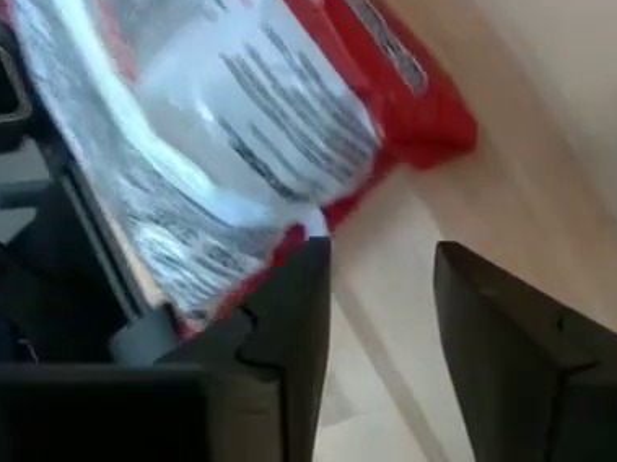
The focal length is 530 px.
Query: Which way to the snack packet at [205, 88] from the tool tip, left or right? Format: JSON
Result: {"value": "left"}
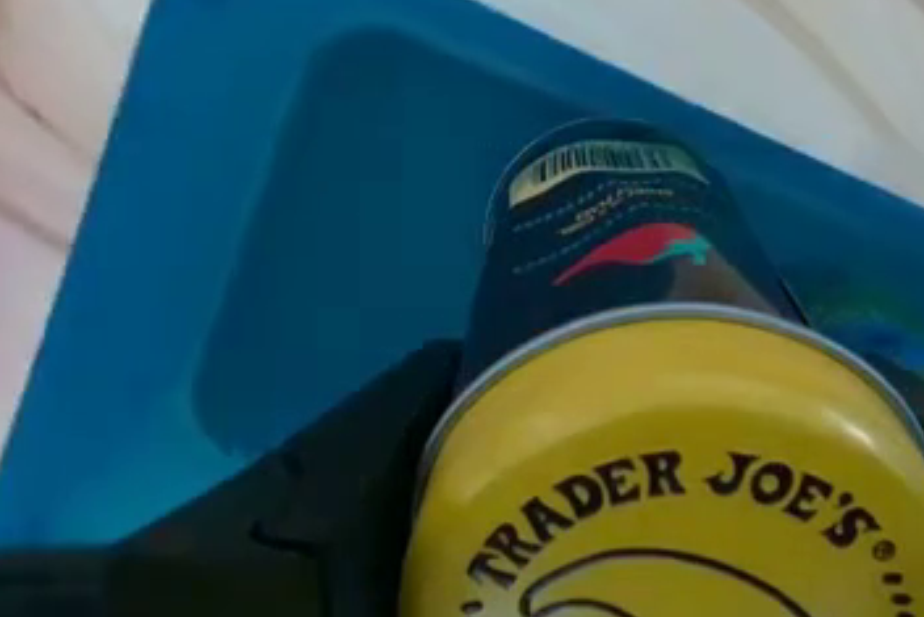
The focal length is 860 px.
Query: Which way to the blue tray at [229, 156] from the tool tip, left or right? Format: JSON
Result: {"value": "left"}
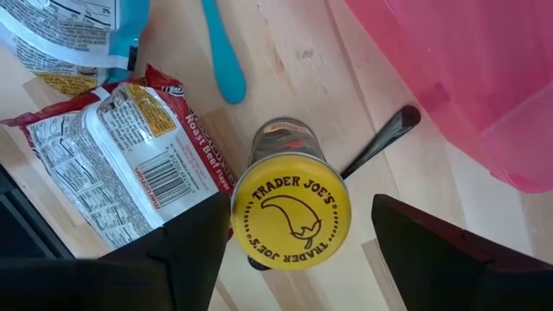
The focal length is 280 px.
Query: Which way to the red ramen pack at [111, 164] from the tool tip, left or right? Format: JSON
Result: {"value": "left"}
